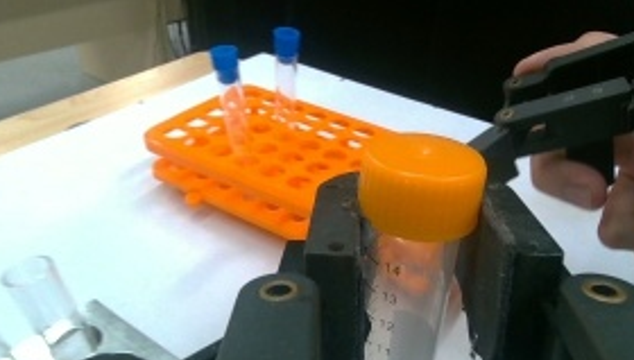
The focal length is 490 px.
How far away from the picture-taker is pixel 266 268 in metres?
0.330

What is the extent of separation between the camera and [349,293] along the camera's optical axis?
78mm

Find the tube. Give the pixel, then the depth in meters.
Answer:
(401, 320), 0.093 meters

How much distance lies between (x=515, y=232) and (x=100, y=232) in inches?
13.18

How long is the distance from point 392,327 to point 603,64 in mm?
157

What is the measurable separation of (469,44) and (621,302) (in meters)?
1.125

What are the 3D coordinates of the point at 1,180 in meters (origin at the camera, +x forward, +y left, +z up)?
(0.405, 0.245, -0.001)

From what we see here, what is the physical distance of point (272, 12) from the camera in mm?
1460

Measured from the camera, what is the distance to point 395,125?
49.6cm

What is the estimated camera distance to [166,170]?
384 millimetres

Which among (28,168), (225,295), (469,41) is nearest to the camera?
(225,295)

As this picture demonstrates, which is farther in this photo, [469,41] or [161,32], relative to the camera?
[161,32]

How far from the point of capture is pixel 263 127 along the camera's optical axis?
399 millimetres

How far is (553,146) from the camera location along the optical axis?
0.184 metres

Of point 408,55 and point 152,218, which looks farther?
point 408,55

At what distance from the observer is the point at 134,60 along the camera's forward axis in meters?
1.951

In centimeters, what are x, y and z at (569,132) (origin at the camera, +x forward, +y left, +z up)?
(17.9, -9.5, 1.8)

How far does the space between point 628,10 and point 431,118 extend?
2.100ft
